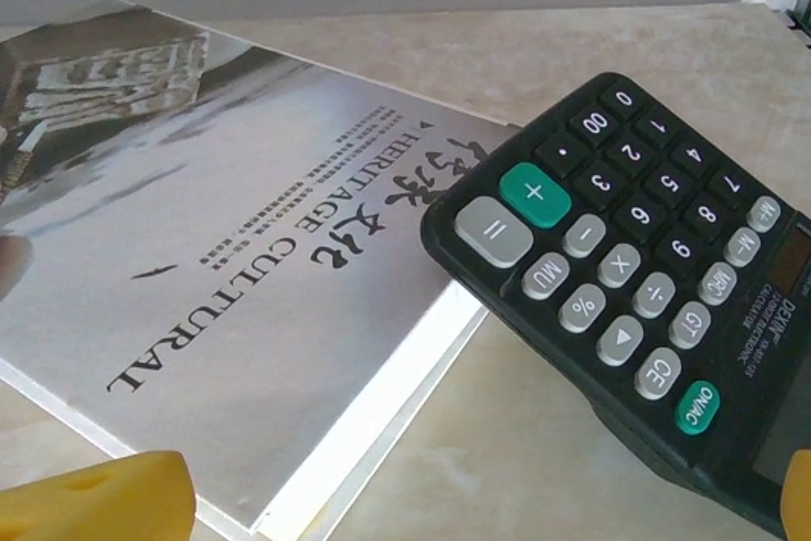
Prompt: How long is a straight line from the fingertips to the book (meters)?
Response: 0.120 metres.

